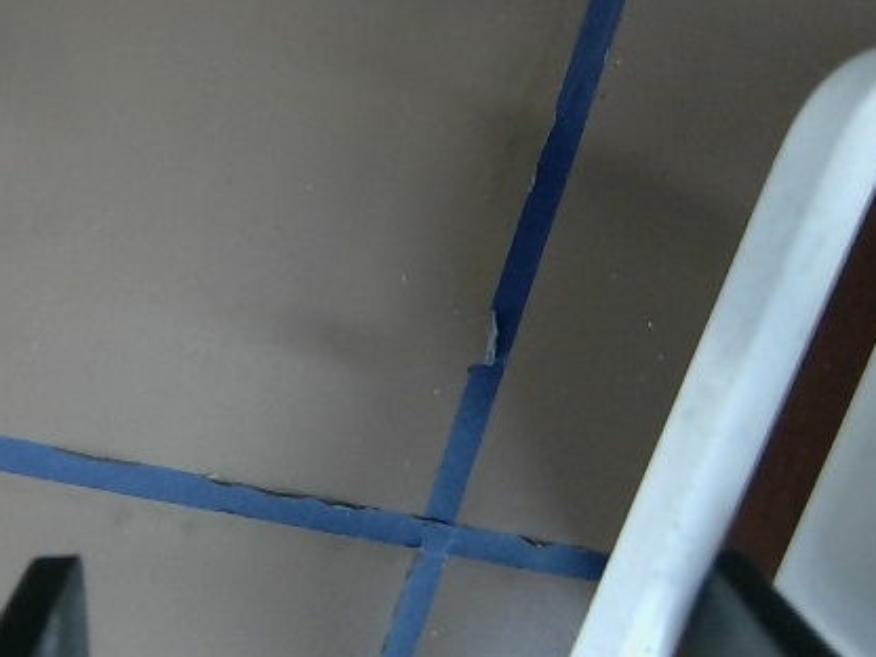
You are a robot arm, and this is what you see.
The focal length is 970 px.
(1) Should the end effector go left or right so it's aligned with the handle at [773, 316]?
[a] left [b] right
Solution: [b] right
